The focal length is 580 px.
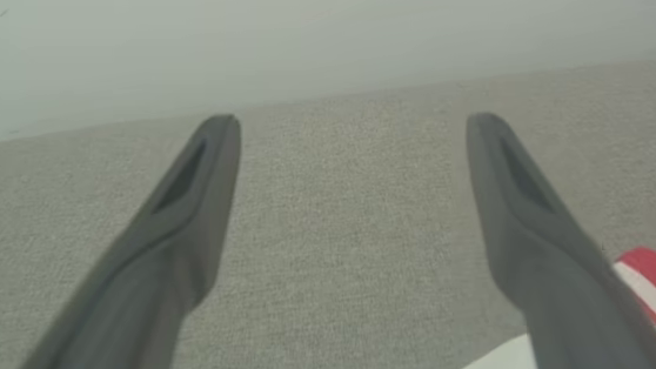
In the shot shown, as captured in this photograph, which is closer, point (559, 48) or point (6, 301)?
point (6, 301)

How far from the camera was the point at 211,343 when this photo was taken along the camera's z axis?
0.265 metres

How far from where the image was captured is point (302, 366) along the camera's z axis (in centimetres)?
25.0

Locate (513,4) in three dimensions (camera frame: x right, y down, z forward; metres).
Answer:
(0.202, -0.195, 0.594)

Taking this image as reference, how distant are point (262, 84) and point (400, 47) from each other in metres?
0.159

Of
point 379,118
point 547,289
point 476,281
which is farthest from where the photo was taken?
point 379,118

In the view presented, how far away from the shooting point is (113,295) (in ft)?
0.245

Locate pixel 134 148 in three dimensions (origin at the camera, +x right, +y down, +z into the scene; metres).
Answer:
(-0.139, -0.027, 0.424)

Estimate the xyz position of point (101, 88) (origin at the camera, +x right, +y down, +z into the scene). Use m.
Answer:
(-0.249, -0.106, 0.641)

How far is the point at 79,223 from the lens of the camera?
0.351 m

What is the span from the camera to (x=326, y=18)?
598 mm

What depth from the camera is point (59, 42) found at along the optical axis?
60.7cm

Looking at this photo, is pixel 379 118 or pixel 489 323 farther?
pixel 379 118

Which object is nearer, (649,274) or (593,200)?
(649,274)

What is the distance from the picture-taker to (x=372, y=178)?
345 mm

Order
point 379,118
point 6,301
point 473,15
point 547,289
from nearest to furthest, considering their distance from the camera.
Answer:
1. point 547,289
2. point 6,301
3. point 379,118
4. point 473,15

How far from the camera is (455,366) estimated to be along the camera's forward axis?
239 mm

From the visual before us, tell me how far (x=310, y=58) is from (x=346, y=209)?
33.9 cm

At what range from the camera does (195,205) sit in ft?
0.281

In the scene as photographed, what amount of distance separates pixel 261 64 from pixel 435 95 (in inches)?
10.29

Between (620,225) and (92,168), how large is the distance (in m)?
0.333

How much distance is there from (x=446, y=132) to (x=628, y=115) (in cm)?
12.1

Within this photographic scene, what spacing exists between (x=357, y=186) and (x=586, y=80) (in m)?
0.208
